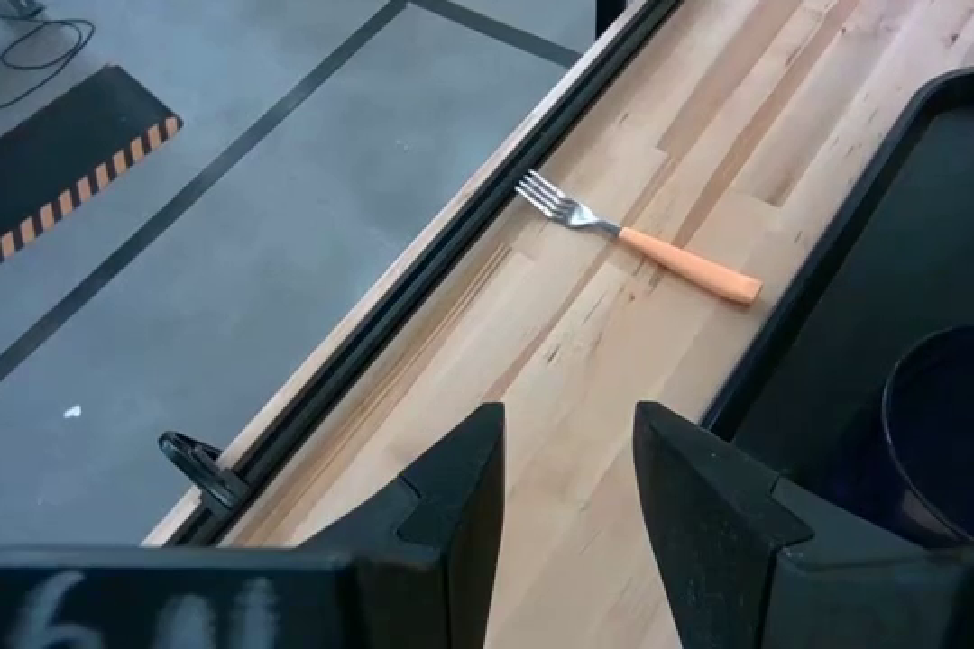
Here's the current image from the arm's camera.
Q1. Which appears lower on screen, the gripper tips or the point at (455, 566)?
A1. The point at (455, 566)

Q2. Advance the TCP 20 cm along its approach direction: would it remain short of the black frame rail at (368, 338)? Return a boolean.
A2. True

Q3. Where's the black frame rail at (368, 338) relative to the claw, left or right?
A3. left

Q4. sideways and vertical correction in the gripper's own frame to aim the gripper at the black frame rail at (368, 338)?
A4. Left by 12.6 cm, then down by 9.8 cm

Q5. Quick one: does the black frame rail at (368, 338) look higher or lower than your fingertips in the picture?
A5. Higher

